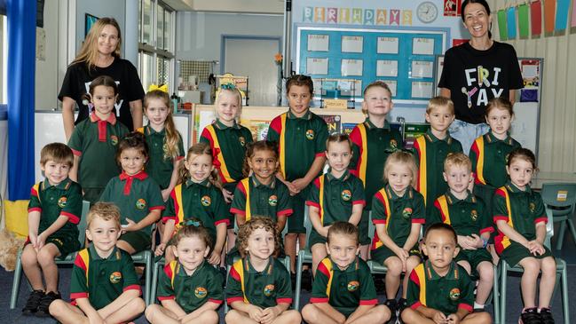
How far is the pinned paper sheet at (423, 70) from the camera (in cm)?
747.7
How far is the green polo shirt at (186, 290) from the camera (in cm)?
309.4
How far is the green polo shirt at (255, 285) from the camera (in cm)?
312.9
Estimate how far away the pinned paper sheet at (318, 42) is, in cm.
745.3
